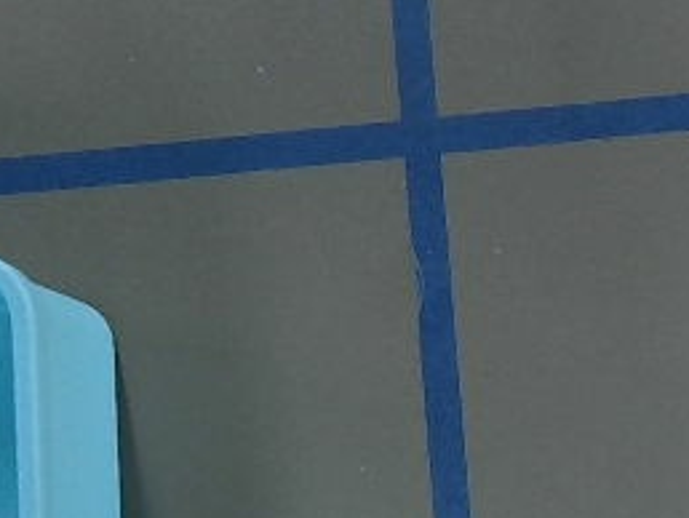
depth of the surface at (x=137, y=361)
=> approx. 343 millimeters
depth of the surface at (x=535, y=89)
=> approx. 342 millimeters
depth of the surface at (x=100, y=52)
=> approx. 348 millimeters
